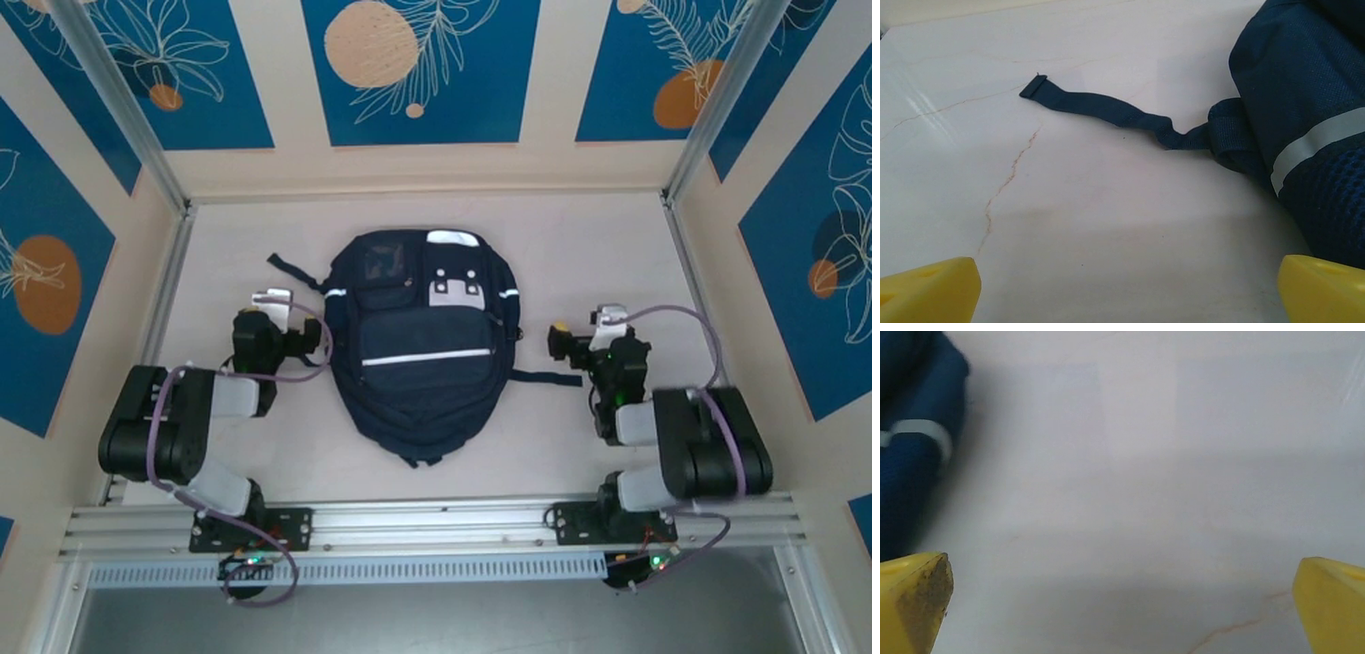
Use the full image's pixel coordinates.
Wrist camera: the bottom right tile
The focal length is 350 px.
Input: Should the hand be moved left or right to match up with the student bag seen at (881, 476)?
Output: left
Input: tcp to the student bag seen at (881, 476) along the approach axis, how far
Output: approx. 7.2 cm
